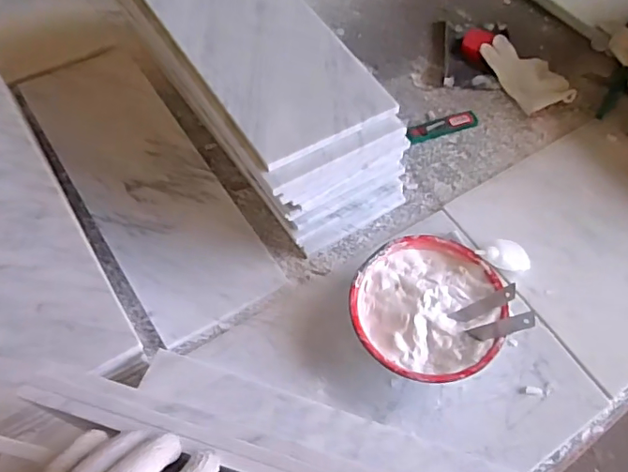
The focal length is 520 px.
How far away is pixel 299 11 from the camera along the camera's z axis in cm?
62.7

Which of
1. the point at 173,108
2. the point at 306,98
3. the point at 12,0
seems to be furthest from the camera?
the point at 12,0

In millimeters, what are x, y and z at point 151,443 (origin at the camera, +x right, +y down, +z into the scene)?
(-98, 127, 321)

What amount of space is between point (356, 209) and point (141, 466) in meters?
0.41

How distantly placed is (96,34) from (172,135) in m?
0.24

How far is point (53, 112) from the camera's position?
78.0 cm

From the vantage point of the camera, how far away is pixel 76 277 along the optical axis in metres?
0.57

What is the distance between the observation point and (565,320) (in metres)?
0.59

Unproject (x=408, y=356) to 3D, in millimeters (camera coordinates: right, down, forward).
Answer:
(98, 124, 525)

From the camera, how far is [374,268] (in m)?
0.58

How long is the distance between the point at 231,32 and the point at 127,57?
30.6 centimetres

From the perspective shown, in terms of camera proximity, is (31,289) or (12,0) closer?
(31,289)

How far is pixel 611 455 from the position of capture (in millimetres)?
1238

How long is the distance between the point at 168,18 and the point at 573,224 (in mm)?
548

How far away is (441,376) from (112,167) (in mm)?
487

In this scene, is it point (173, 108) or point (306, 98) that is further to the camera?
point (173, 108)

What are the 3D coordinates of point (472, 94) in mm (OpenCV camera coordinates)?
(247, -217, 812)

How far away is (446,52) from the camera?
2.812ft

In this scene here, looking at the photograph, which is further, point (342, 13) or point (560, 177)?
point (342, 13)

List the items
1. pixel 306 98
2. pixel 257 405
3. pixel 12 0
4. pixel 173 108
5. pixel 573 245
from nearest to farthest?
pixel 257 405 < pixel 306 98 < pixel 573 245 < pixel 173 108 < pixel 12 0

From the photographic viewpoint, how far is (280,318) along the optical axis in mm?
598

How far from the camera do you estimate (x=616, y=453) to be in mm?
1240

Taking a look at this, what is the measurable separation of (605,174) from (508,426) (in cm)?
40.6
